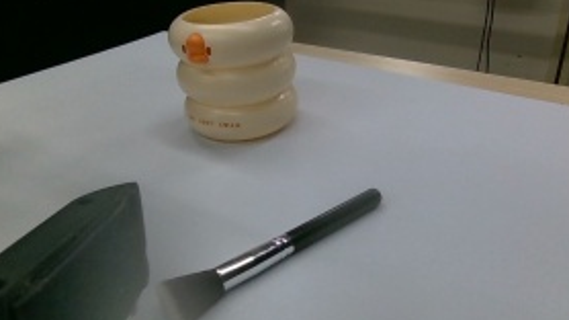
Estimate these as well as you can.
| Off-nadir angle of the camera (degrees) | 60° |
